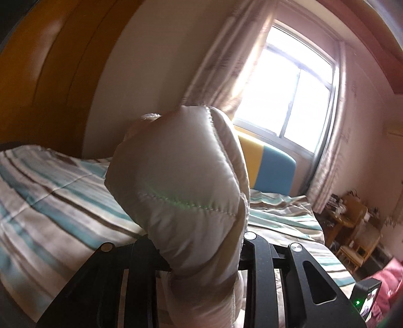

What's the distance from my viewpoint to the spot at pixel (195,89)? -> ~109.5 centimetres
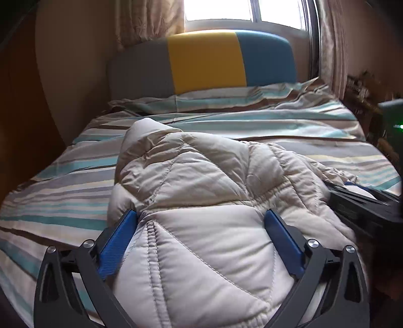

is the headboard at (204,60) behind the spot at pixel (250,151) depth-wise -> yes
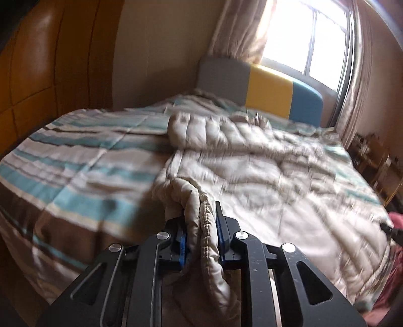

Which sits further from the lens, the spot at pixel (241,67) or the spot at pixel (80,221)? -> the spot at pixel (241,67)
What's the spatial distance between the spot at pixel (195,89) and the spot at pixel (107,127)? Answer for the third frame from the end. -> ~93.7 centimetres
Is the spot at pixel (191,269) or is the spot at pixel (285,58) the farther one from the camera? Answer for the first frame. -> the spot at pixel (285,58)
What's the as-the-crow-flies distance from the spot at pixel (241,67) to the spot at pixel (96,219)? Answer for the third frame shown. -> ~117.0 centimetres
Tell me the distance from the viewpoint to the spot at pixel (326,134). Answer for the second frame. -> ~35.6 centimetres
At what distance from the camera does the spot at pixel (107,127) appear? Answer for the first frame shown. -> ~130.2 centimetres
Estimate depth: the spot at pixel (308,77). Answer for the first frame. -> ~116.4 centimetres
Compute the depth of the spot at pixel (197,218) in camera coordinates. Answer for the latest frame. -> ~9.3 centimetres
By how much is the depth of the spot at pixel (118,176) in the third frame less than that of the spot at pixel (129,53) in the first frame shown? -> 84.6 centimetres
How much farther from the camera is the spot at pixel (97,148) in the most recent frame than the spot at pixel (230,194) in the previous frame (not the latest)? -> 20.8 centimetres
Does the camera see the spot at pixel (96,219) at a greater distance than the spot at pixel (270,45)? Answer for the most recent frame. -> no
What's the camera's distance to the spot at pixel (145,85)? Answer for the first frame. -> ~119.9 centimetres
